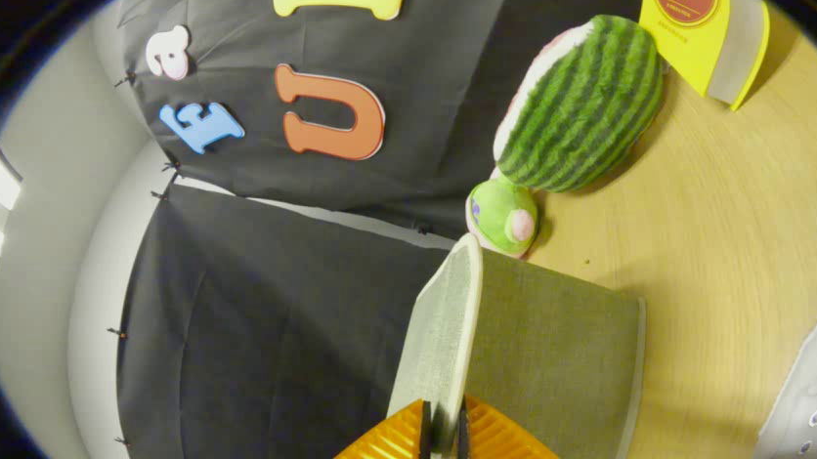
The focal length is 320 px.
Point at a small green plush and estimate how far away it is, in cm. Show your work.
Pixel: (504, 217)
Opposite edges: (466, 200), (537, 234)
Size in the image = √((537 − 466)² + (234 − 200)²) = 79 px
True size ≈ 12.4 cm
Distance from the camera = focal length × true size ÷ size in the image = 320 × 12.4 ÷ 79 = 50.2 cm
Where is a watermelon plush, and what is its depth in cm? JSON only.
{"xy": [589, 104], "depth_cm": 23.1}
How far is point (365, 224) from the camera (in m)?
1.051
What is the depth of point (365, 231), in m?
1.030
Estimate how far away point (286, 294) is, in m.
0.977
